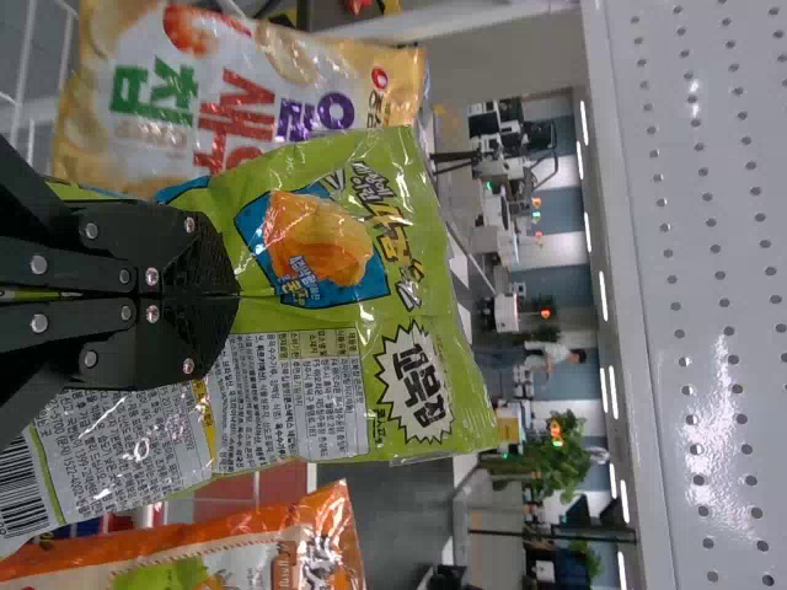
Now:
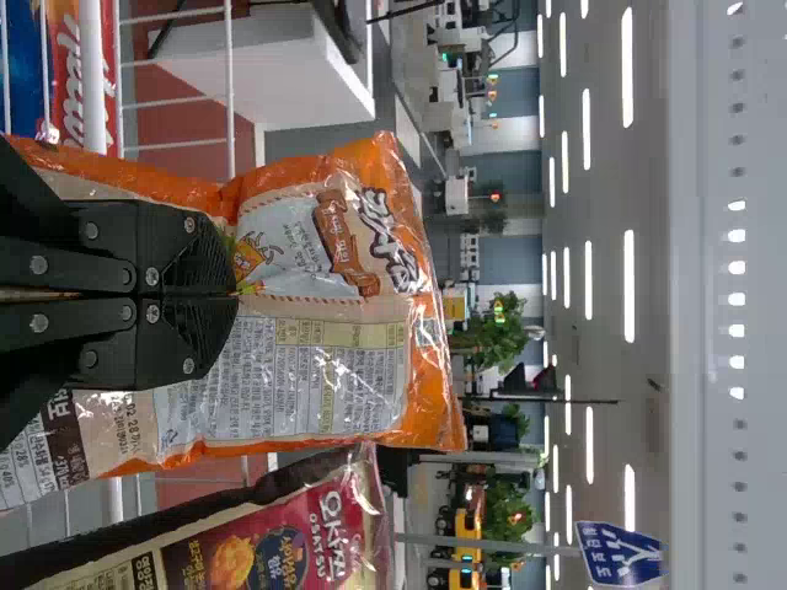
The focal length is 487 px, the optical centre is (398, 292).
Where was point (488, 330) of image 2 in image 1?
[546, 452]
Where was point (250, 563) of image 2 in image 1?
out of view
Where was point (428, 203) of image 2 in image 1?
[478, 319]
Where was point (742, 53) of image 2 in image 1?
[695, 428]
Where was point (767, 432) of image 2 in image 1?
out of view
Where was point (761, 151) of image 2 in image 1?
[727, 525]
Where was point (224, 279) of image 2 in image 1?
on the gripper
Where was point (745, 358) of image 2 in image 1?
out of view
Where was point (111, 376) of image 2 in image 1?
on the gripper
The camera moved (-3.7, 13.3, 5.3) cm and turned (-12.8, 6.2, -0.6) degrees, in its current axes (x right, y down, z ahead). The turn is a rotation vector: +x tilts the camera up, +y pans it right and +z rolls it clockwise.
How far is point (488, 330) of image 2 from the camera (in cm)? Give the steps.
In image 1: (546, 452)
Lens distortion: small
With the camera's turn undone = (546, 452) rotated by (12.8, -6.2, 0.6) degrees = (484, 336)
Disparity in y = 336 - 330 = 6 px, too small to triangulate
Depth by eye: about 762.8 cm
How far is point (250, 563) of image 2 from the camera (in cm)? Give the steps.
In image 1: out of view, so can't triangulate
Depth by eye: about 24.2 cm
